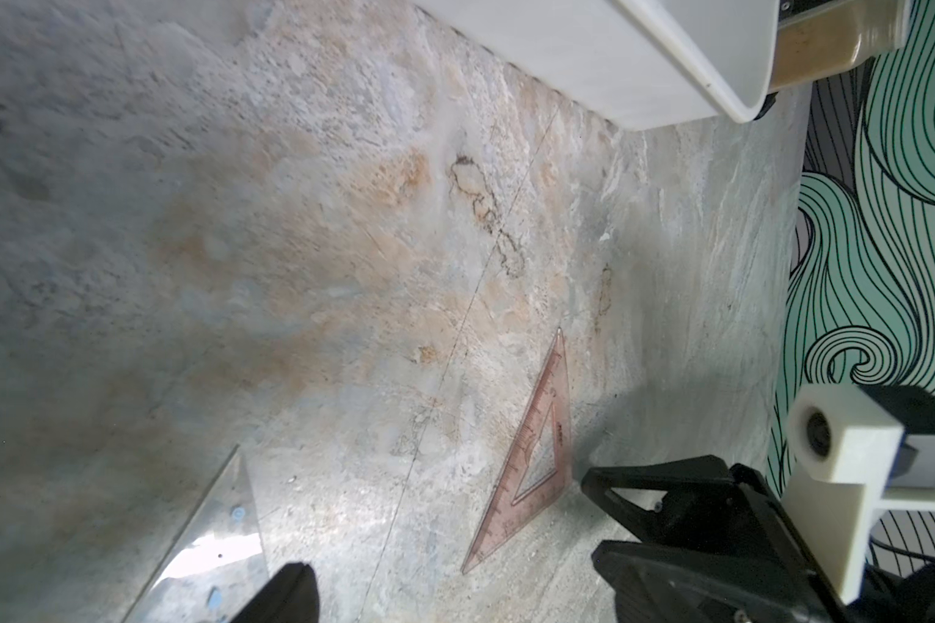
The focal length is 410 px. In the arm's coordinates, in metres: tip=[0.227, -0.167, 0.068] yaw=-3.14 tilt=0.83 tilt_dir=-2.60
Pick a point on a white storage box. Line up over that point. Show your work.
White storage box: pixel (656, 49)
Going straight down, the gripper lands at: (344, 497)
Error right in the image ≈ 0.086 m
Error up in the image ≈ 0.142 m
Image right, in the arm's axes = (cos(yaw), sin(yaw)) = (cos(-3.14), sin(-3.14)) = (-1.000, -0.002)
Image up, in the arm's axes = (-sin(yaw), cos(yaw)) = (0.002, -1.000)
Move = error right * image right + error up * image up = 0.086 * (-1.000, -0.002) + 0.142 * (0.002, -1.000) = (-0.086, -0.142) m
New position = tip + move = (0.227, -0.167) + (-0.086, -0.142) = (0.141, -0.309) m
Distance to move = sqrt((-0.086)^2 + (-0.142)^2) = 0.166 m
Lined up before the move (within 0.02 m)? 0.166 >= 0.02, so no
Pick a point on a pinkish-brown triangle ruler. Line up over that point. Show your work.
Pinkish-brown triangle ruler: pixel (513, 505)
Going straight down, the gripper lands at: (344, 497)
Error right in the image ≈ 0.090 m
Error up in the image ≈ -0.030 m
Image right, in the arm's axes = (cos(yaw), sin(yaw)) = (cos(-3.14), sin(-3.14)) = (-1.000, -0.002)
Image up, in the arm's axes = (-sin(yaw), cos(yaw)) = (0.002, -1.000)
Move = error right * image right + error up * image up = 0.090 * (-1.000, -0.002) + (-0.030) * (0.002, -1.000) = (-0.090, 0.030) m
New position = tip + move = (0.227, -0.167) + (-0.090, 0.030) = (0.137, -0.137) m
Distance to move = sqrt((-0.090)^2 + 0.030^2) = 0.095 m
Lined up before the move (within 0.02 m)? 0.095 >= 0.02, so no
